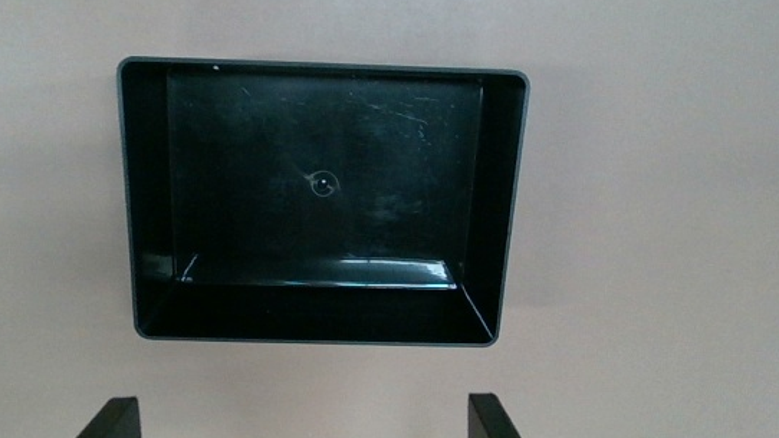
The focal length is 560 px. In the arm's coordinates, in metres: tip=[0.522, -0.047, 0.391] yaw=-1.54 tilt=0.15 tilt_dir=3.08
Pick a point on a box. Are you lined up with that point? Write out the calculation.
Box: at (505, 200)
Going straight down, the gripper lands at: (331, 158)
Gap right in the picture ≈ 0.150 m
Gap up in the picture ≈ -0.024 m
Picture right, in the arm's axes = (cos(yaw), sin(yaw)) = (cos(-1.54), sin(-1.54)) = (0.031, -1.000)
Picture up, in the arm's axes = (-sin(yaw), cos(yaw)) = (1.000, 0.031)
Move = gap right × picture right + gap up × picture up = 0.150 × (0.031, -1.000) + (-0.024) × (1.000, 0.031) = (-0.019, -0.151) m
New position = tip + move = (0.522, -0.047) + (-0.019, -0.151) = (0.503, -0.198) m
Length of the move = √((-0.019)² + (-0.151)²) = 0.152 m
Lined up (within 0.02 m)? 0.152 ≥ 0.02, so no
